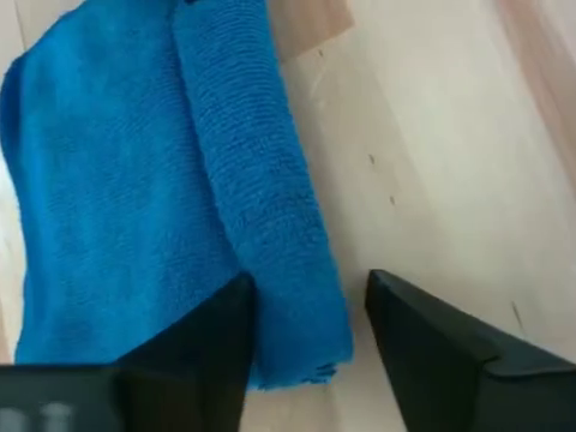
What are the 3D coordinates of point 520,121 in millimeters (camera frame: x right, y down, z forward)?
(59, -24, 101)

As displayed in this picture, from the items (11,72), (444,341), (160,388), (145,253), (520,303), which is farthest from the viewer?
(11,72)

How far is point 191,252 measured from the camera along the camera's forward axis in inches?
4.47

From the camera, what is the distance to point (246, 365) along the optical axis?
0.282ft

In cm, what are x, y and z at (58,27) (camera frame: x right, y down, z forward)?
(-8.6, -7.1, 14.2)

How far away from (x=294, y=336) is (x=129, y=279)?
0.201 feet

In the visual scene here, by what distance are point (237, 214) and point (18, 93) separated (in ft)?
0.38

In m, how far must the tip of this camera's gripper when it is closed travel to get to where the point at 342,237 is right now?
0.02

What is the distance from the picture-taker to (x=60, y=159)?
0.14m

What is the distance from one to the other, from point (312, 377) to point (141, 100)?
10.0cm

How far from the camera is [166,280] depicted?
0.12 m

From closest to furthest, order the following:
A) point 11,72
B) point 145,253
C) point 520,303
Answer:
1. point 520,303
2. point 145,253
3. point 11,72

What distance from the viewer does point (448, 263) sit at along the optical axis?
103 mm

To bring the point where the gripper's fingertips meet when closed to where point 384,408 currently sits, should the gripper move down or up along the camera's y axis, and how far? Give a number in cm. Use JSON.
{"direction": "down", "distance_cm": 3.2}

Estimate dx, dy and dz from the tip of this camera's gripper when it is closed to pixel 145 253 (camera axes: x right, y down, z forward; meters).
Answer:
(-0.051, -0.008, 0.012)

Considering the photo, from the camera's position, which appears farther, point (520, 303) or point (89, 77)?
point (89, 77)

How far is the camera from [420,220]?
107 millimetres

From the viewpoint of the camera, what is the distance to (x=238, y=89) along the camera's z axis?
4.28 inches

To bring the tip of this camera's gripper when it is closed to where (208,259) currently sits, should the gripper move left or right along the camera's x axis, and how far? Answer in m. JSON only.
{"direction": "left", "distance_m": 0.029}

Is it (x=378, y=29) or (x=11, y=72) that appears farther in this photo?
(x=11, y=72)

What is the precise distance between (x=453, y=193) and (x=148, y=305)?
0.311 feet

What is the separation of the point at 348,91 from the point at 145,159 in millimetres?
67

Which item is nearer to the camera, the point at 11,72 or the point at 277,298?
the point at 277,298

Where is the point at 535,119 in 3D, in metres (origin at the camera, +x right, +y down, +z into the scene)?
(0.063, -0.024, 0.100)

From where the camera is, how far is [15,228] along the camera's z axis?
0.16 meters

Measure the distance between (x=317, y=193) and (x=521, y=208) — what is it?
5.3 centimetres

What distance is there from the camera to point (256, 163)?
0.343 ft
